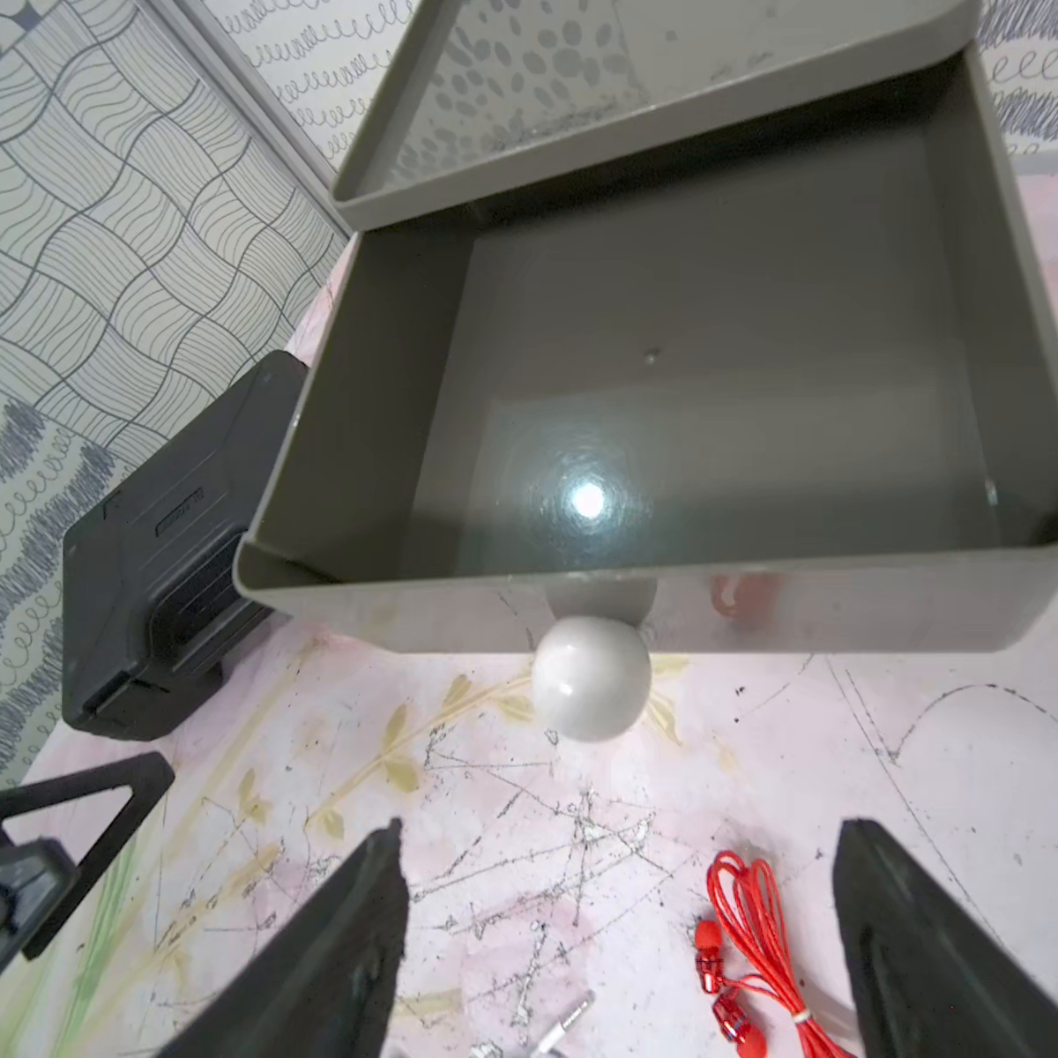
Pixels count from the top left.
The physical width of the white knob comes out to 2.8 centimeters.
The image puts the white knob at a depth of 13.3 centimeters.
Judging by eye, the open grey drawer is 11.5 centimeters from the camera.
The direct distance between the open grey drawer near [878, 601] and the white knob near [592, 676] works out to 6.2 centimeters.
